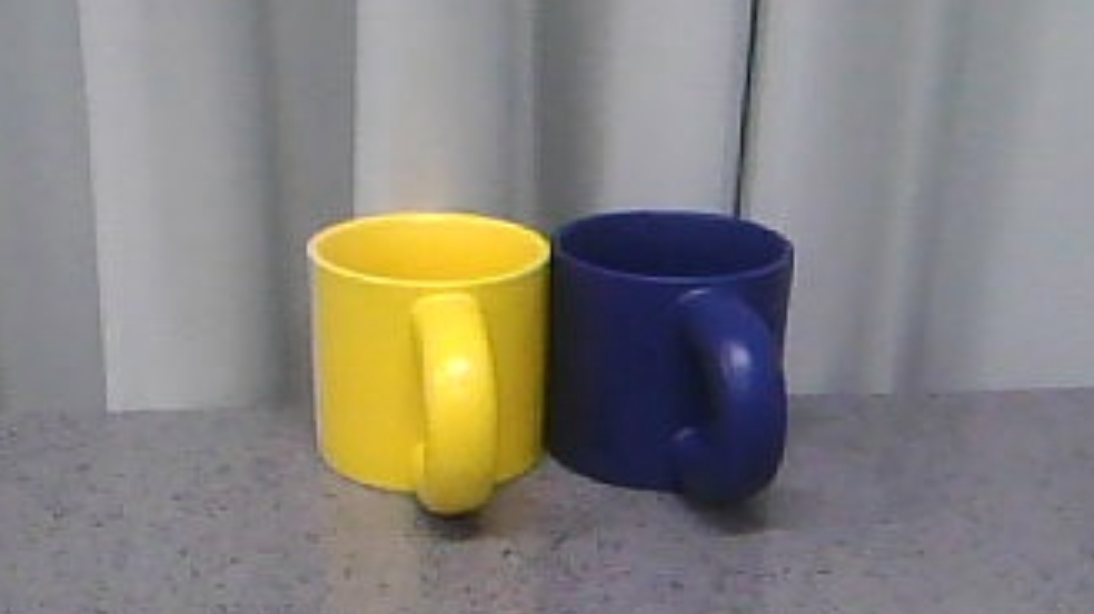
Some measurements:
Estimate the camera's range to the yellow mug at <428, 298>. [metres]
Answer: 0.564 m
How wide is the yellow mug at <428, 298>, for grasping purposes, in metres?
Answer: 0.085 m
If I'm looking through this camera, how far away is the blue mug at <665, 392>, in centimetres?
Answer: 58.3 cm
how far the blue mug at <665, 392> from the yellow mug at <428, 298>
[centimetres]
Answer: 9.1 cm
